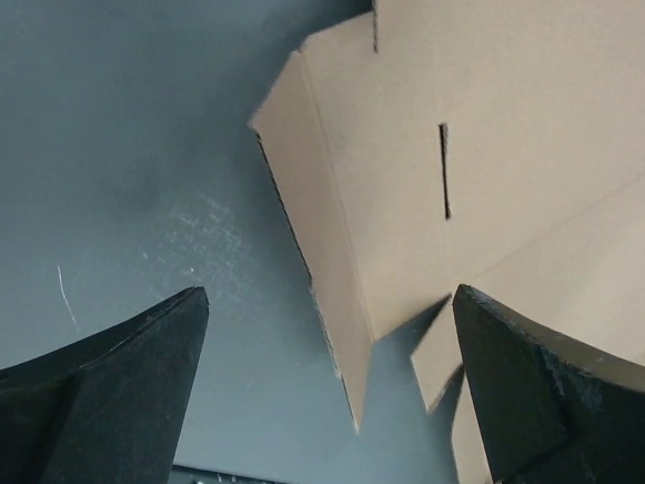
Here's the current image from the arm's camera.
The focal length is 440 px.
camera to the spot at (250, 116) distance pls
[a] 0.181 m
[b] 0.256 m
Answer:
[a] 0.181 m
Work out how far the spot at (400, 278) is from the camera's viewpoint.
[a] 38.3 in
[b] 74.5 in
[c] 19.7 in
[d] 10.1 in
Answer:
[d] 10.1 in
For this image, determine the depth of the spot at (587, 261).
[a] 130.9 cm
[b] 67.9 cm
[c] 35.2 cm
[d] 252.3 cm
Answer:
[c] 35.2 cm
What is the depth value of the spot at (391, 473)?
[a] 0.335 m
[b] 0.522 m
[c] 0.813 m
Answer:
[a] 0.335 m
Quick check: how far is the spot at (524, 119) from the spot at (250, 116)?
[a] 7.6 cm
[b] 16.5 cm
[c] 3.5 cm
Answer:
[b] 16.5 cm
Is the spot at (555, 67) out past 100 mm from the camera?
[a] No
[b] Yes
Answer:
[b] Yes
